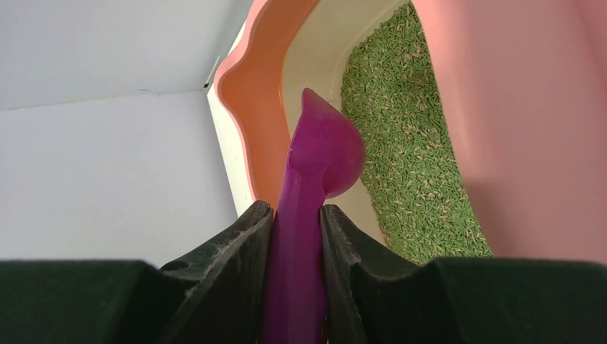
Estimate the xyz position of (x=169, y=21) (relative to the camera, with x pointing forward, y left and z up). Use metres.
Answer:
(0.581, 0.250, 0.283)

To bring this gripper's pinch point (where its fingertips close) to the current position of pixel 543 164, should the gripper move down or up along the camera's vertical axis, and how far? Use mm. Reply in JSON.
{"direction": "up", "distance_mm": 20}

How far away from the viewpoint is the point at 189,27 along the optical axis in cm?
61.9

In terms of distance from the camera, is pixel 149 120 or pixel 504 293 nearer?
pixel 504 293

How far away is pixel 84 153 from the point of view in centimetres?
79.9

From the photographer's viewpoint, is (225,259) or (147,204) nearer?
(225,259)

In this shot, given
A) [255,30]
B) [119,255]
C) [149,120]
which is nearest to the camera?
[255,30]

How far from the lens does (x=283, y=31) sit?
263 mm

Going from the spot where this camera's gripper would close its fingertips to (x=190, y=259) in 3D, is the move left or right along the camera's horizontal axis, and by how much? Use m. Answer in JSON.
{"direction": "left", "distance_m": 0.026}

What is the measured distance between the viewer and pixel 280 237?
12.6 cm

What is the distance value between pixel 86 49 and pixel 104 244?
1.562ft

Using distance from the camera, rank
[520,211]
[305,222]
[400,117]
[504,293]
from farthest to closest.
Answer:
[400,117]
[305,222]
[520,211]
[504,293]

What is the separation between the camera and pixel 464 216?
0.869ft

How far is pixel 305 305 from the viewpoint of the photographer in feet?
0.34

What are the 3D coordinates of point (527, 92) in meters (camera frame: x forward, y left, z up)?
(0.103, -0.076, 0.026)

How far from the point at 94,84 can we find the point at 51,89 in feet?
0.29

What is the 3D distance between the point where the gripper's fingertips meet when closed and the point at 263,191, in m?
0.16

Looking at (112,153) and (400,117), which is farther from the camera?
(112,153)

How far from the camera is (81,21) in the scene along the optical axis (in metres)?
0.51

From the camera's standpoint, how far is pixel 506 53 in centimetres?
10.1

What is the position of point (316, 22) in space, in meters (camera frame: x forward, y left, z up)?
(0.281, -0.014, 0.135)

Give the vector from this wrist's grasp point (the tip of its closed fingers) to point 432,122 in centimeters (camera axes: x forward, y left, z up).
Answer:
(12.2, -11.8, 6.0)

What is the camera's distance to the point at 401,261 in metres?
0.08

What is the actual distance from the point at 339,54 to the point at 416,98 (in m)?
0.11

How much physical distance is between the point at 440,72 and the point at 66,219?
92.4 cm

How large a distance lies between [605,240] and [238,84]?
263 mm

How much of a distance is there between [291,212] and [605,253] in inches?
4.53
